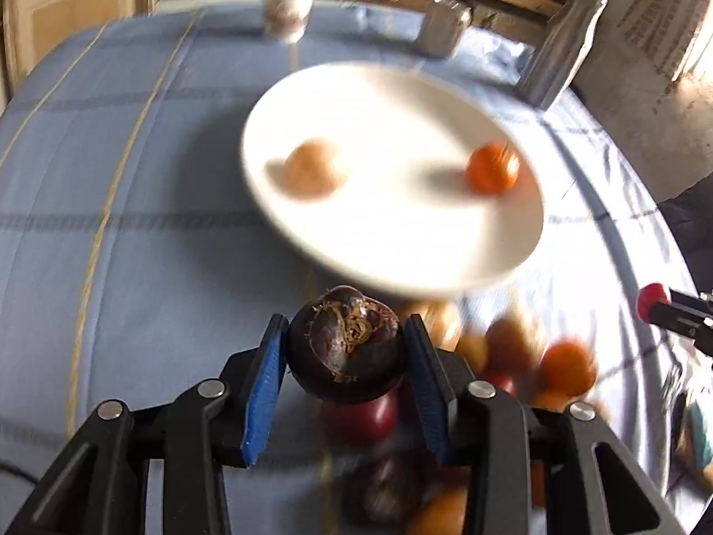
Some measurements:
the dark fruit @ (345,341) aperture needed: 1.5 inches.
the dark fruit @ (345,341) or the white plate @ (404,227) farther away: The white plate.
